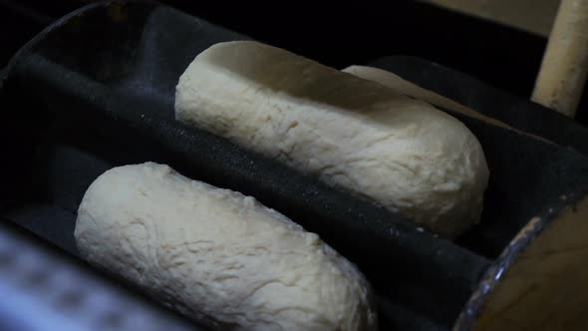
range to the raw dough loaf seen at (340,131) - 685 millimetres.
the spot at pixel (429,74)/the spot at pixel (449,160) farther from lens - The spot at pixel (429,74).
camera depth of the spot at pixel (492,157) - 698 millimetres.
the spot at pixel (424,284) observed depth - 619 millimetres.
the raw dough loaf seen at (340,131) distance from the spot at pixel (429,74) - 224 millimetres.
